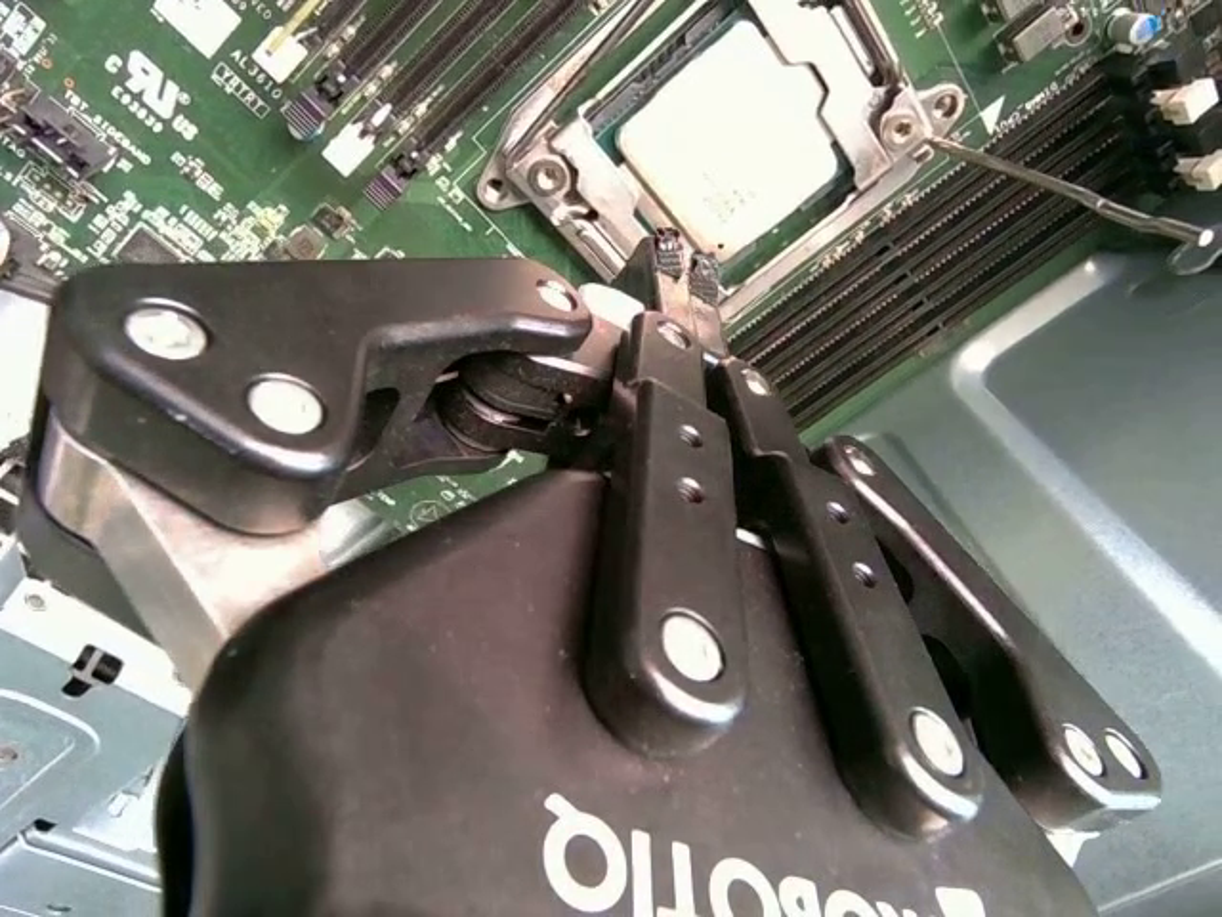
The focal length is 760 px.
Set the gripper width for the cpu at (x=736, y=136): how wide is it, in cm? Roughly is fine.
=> 4 centimetres
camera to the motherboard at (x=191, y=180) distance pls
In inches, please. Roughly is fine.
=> 7 inches
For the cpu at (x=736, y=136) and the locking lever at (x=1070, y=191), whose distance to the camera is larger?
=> the cpu
